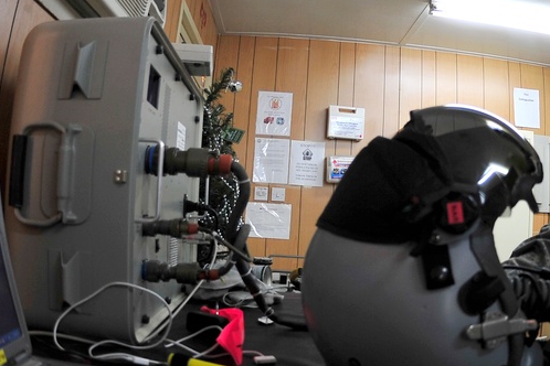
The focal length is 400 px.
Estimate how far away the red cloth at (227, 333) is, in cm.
57.3
